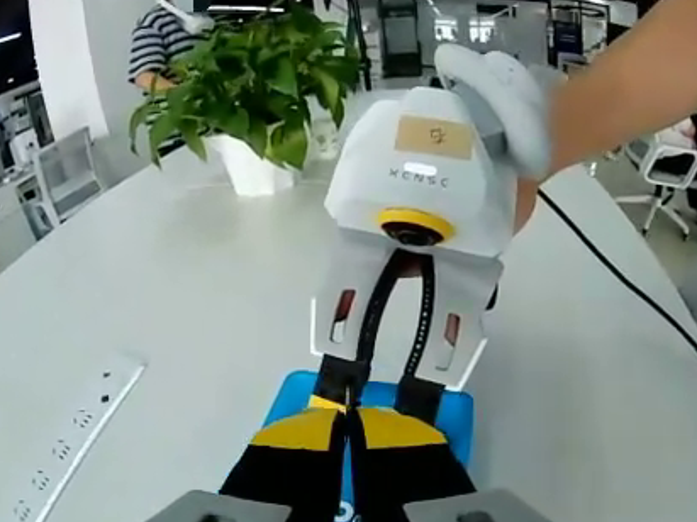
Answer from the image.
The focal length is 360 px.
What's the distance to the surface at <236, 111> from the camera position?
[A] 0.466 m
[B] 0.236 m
[A]

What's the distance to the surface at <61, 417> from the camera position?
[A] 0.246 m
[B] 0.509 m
[A]

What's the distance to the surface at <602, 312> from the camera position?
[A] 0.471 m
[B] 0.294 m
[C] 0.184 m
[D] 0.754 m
[B]

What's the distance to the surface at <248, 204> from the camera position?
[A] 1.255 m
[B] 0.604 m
[B]

